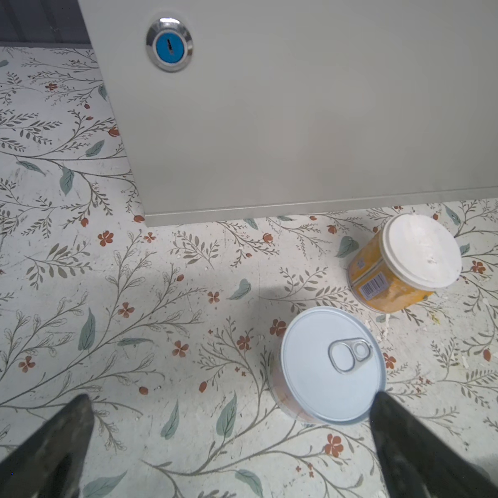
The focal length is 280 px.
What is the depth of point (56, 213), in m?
0.30
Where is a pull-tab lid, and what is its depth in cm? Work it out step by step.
Location: (333, 362)
Opposite edges: (304, 409), (358, 320)
Size in the image = √((358 − 304)² + (409 − 320)²) = 104 px
Actual size ≈ 7.4 cm
Depth = focal length × actual size / size in the image = 280 × 7.4 / 104 = 19.9 cm
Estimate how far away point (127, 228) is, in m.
0.30
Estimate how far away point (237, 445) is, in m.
0.22
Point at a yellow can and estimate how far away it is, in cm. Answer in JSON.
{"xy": [408, 263], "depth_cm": 22.3}
